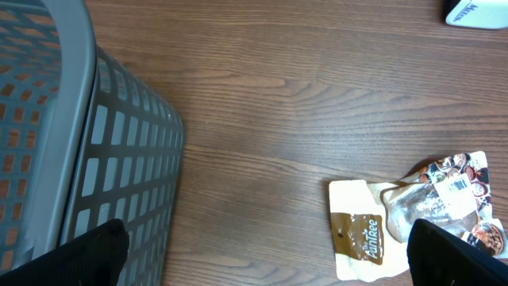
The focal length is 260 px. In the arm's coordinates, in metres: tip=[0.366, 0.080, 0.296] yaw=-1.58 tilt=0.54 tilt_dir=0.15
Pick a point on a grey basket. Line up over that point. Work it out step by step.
Grey basket: at (92, 136)
Spot straight below the gripper: (272, 180)
Offset right in the image ≈ -0.111 m
Offset up in the image ≈ 0.043 m
Image right, in the arm's axes = (cos(yaw), sin(yaw)) = (cos(-1.58), sin(-1.58)) = (-0.009, -1.000)
Image up, in the arm's axes = (-sin(yaw), cos(yaw)) = (1.000, -0.009)
Move = offset right × image right + offset up × image up = -0.111 × (-0.009, -1.000) + 0.043 × (1.000, -0.009) = (0.044, 0.111) m
New position = tip + move = (0.366, 0.080) + (0.044, 0.111) = (0.410, 0.191) m
Length of the move = √(0.044² + 0.111²) = 0.119 m
Lined up to begin with (within 0.02 m)? 0.119 ≥ 0.02, so no
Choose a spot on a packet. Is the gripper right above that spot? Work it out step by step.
Packet: at (441, 195)
Spot straight below the gripper: (272, 180)
Offset right in the image ≈ 0.221 m
Offset up in the image ≈ -0.014 m
Image right, in the arm's axes = (cos(yaw), sin(yaw)) = (cos(-1.58), sin(-1.58)) = (-0.009, -1.000)
Image up, in the arm's axes = (-sin(yaw), cos(yaw)) = (1.000, -0.009)
Move = offset right × image right + offset up × image up = 0.221 × (-0.009, -1.000) + (-0.014) × (1.000, -0.009) = (-0.016, -0.221) m
New position = tip + move = (0.366, 0.080) + (-0.016, -0.221) = (0.350, -0.141) m
Length of the move = √((-0.016)² + (-0.221)²) = 0.222 m
Lined up (within 0.02 m)? 0.222 ≥ 0.02, so no
